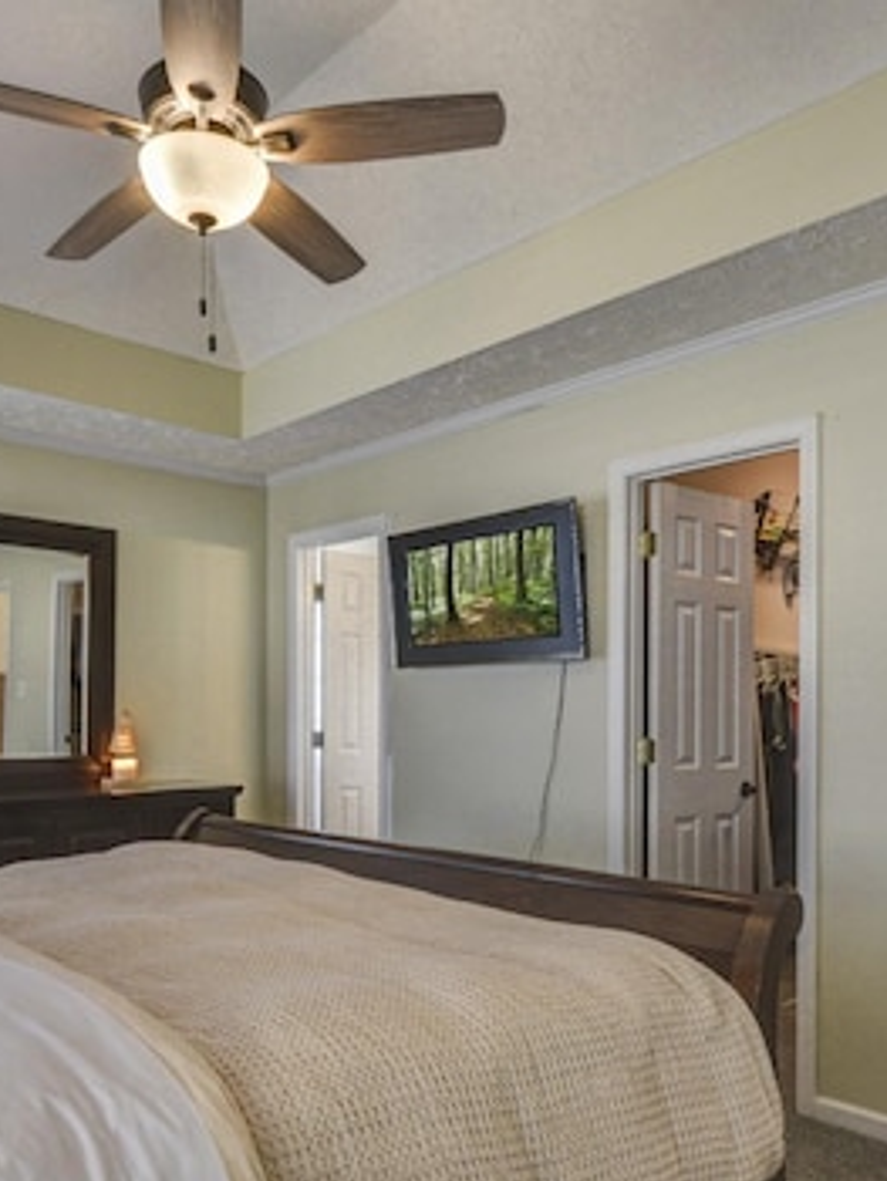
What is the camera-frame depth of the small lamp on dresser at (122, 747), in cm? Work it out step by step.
Edge pixels: (122, 708), (122, 786)
Physical size across the view ≈ 35.1 cm
Apparent size = 786 - 708 = 78 px
Focal length ≈ 1000 px
Distance from the camera = focal length · physical size / apparent size = 1000 · 35.1 / 78 = 450.0 cm
